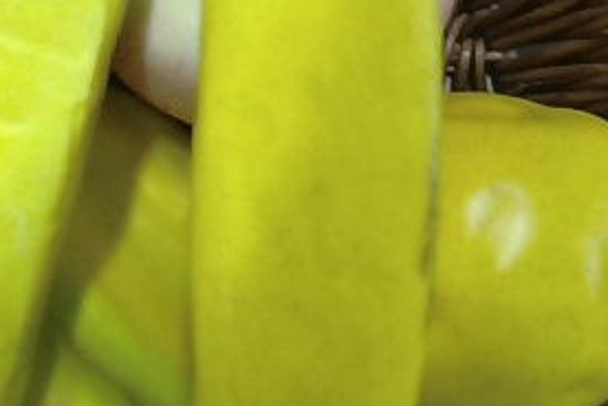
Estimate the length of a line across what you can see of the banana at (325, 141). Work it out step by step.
Real size ≈ 3.6 cm
Opposite edges: (194, 133), (438, 148)
Apparent size = √((438 - 194)² + (148 - 133)²) = 244 px
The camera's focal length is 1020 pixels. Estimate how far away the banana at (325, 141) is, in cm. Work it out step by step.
Distance from the camera = focal length × real size / apparent size = 1020 × 3.6 / 244 = 15.0 cm
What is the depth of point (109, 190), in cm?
19.3
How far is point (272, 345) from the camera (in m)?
0.148
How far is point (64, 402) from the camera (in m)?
0.198
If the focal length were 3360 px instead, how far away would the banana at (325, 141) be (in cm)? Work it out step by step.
Distance from the camera = focal length × real size / apparent size = 3360 × 3.6 / 244 = 49.6 cm
